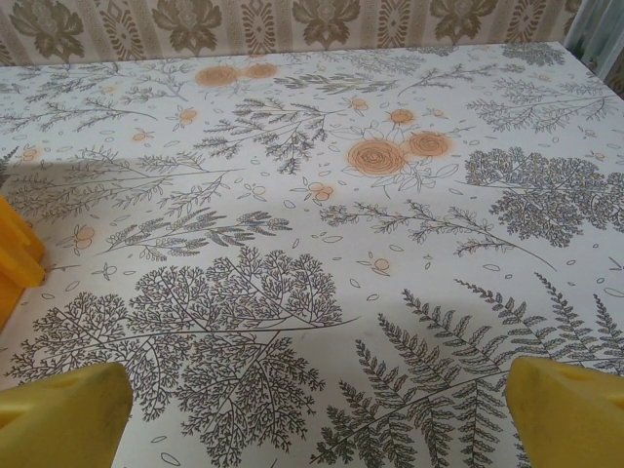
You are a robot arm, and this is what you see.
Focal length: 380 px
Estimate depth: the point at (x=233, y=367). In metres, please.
0.172
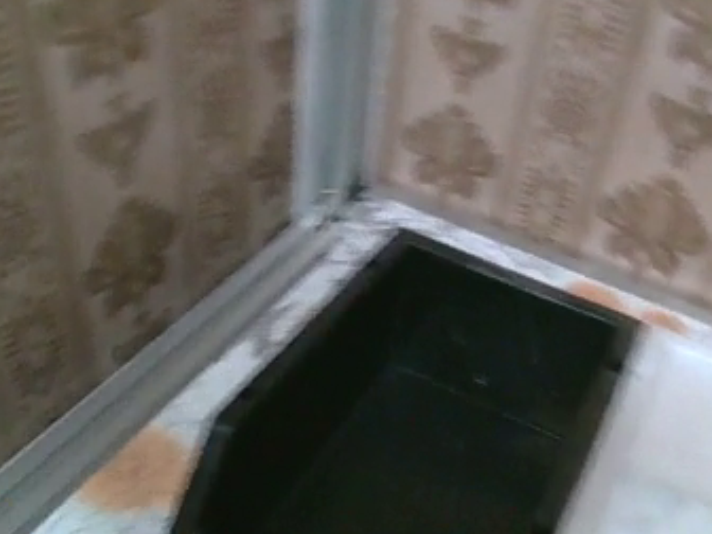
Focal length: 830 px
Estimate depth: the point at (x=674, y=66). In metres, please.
0.449
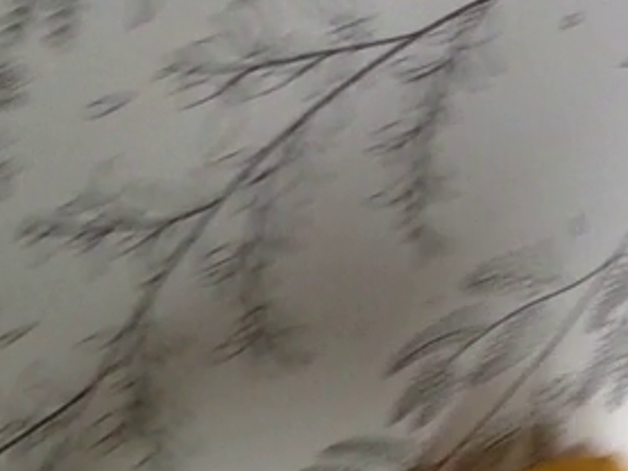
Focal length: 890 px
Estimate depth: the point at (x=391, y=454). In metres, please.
0.143
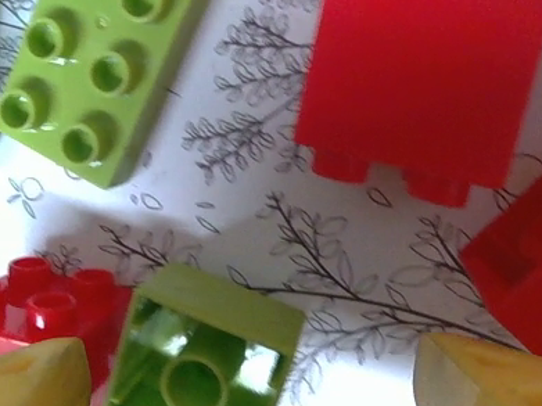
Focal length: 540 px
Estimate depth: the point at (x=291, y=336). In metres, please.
0.104
